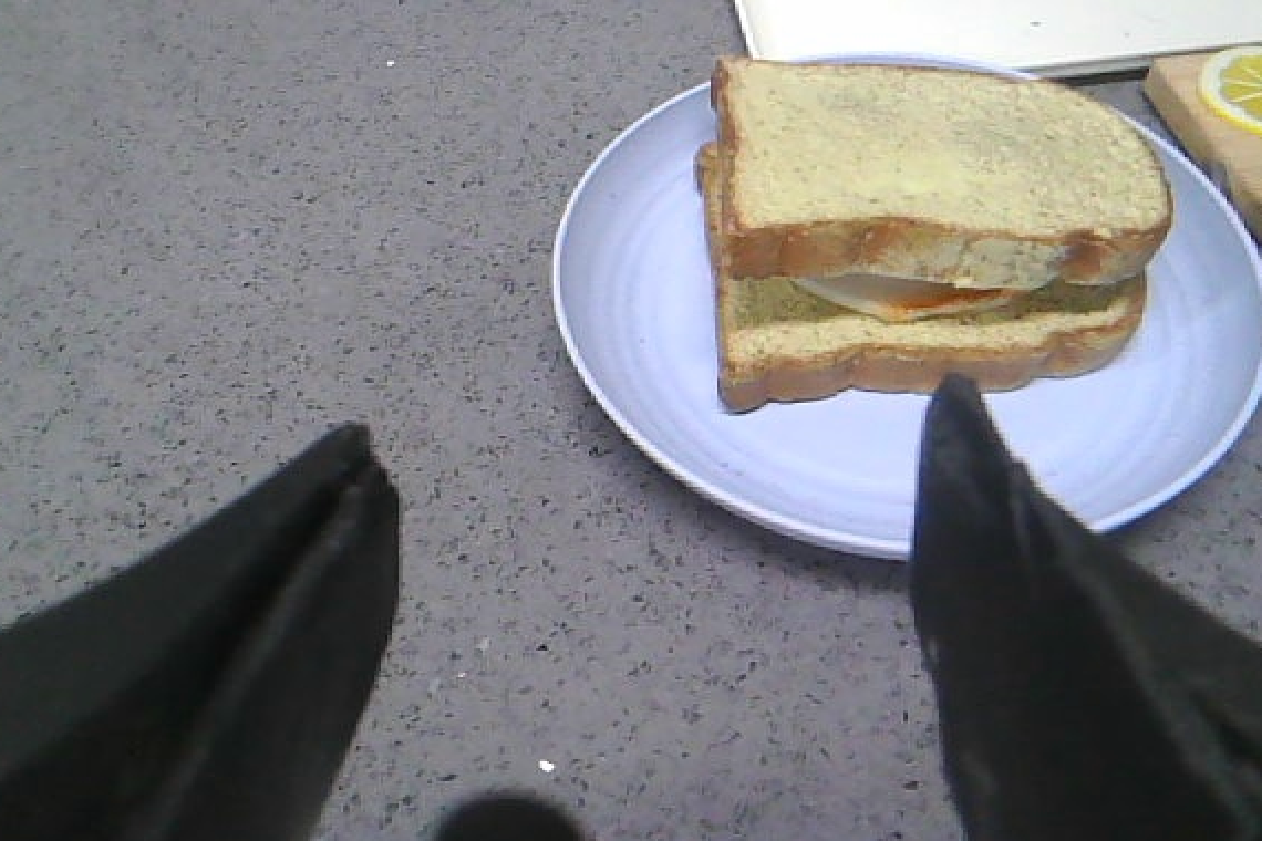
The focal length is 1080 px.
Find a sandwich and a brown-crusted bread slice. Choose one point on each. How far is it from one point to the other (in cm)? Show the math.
Sandwich: at (913, 226), depth ≈ 31.3 cm
Brown-crusted bread slice: at (964, 178), depth ≈ 33.4 cm
Difference across the image ≈ 2.5 cm
Depth difference = 33.4 - 31.3 = 2.1 cm
Straight-line distance = √(difference across the image² + depth difference²) = √(2.5² + 2.1²) = 3.3 cm
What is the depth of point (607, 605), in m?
0.303
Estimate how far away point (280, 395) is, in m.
0.362
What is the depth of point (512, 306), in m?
0.389
